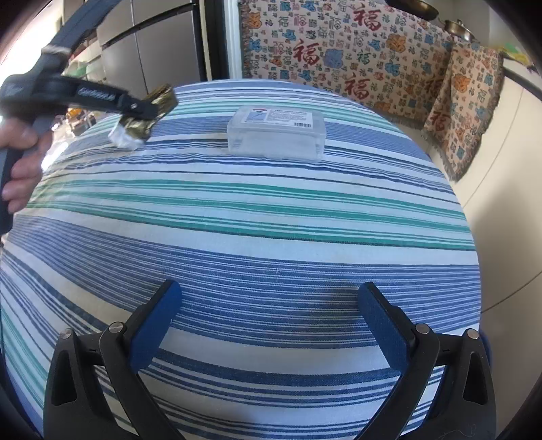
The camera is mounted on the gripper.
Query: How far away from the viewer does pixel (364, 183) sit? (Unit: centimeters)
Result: 16.3 cm.
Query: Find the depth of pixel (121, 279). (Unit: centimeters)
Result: 10.7 cm.
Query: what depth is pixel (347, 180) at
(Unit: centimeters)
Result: 16.4 cm.
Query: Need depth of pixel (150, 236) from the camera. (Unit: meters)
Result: 0.128 m.
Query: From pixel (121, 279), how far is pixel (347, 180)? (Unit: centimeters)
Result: 18.4 cm.
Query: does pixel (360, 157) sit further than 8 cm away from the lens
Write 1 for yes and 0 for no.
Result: 1
